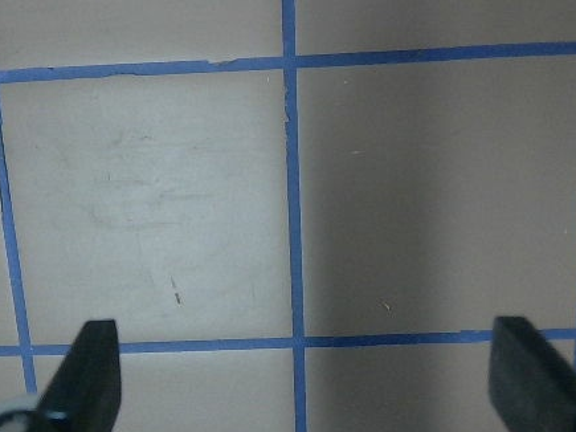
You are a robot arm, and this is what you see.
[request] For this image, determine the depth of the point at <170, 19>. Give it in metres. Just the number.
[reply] 0.465
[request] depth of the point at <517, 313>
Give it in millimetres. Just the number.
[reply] 535
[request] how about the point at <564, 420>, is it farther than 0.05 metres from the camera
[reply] Yes
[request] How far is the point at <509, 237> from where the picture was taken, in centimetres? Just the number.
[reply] 51.7
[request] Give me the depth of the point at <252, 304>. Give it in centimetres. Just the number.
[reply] 53.0
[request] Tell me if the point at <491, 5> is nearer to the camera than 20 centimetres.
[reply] No
